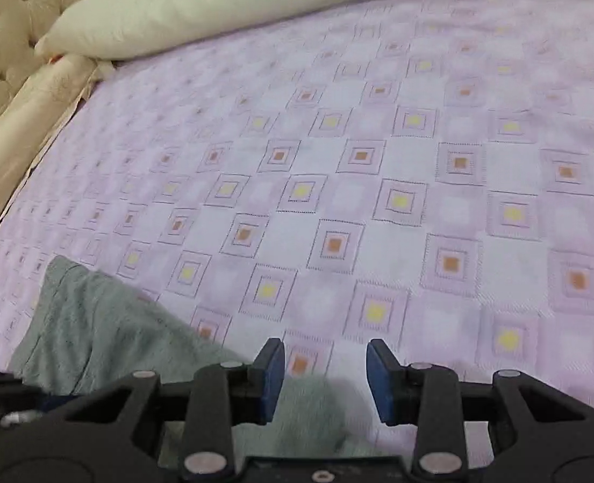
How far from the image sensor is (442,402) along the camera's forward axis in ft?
0.236

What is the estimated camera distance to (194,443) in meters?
0.061

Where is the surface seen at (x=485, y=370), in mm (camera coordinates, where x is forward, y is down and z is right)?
(169, 63, 90)

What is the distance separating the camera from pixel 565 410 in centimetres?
6.1

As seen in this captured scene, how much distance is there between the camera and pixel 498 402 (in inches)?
2.87

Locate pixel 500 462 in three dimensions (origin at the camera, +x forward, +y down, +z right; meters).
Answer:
(0.051, 0.036, 0.032)

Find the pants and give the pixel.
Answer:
(100, 327)

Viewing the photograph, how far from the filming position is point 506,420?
0.214ft

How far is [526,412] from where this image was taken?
2.47 inches

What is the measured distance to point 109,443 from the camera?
0.186ft

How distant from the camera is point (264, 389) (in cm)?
8.9
